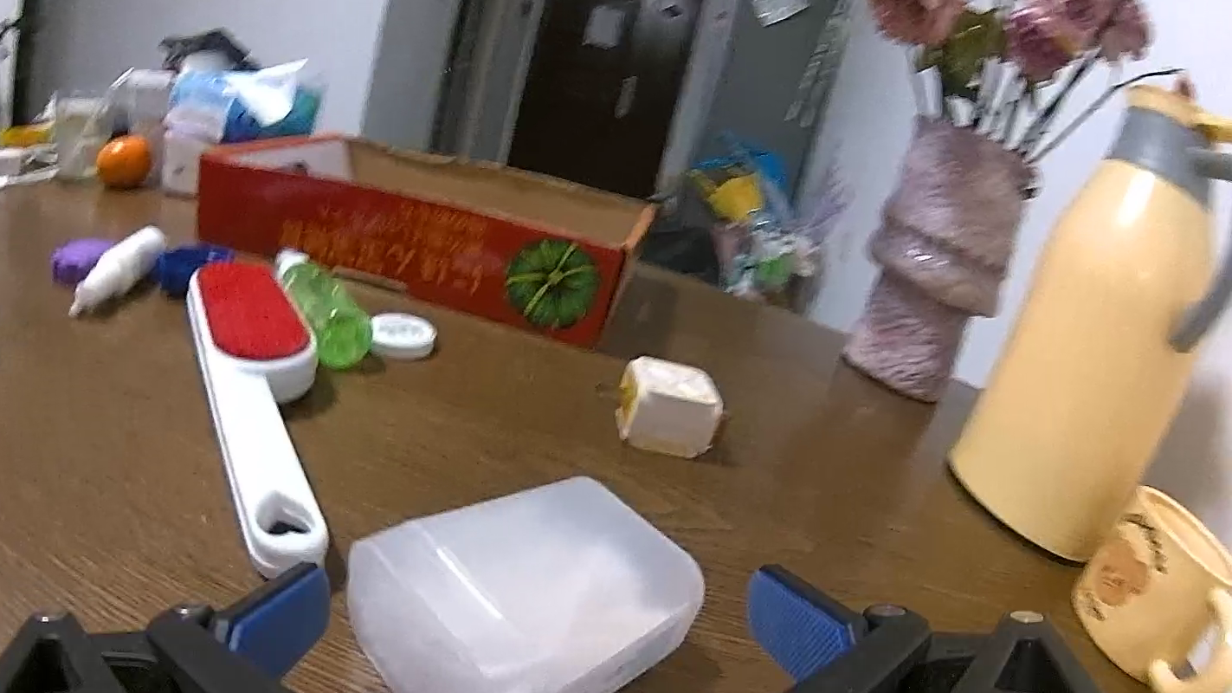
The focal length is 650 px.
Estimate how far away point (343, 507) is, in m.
0.230
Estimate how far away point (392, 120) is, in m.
2.948
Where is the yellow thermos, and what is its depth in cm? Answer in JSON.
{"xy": [1094, 347], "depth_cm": 27.9}
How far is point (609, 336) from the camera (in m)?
0.446
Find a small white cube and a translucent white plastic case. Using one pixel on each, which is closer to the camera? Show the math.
Small white cube: at (670, 417), depth ≈ 30.9 cm
Translucent white plastic case: at (523, 616), depth ≈ 15.1 cm
Depths: 15.1 < 30.9
Closer to the camera: translucent white plastic case
